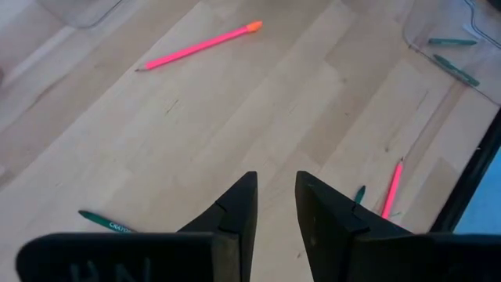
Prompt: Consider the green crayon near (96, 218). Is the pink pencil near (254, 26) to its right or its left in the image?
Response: right

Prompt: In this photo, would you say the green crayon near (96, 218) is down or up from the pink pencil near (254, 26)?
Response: down

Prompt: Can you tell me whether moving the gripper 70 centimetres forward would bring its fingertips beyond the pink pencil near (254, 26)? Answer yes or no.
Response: yes

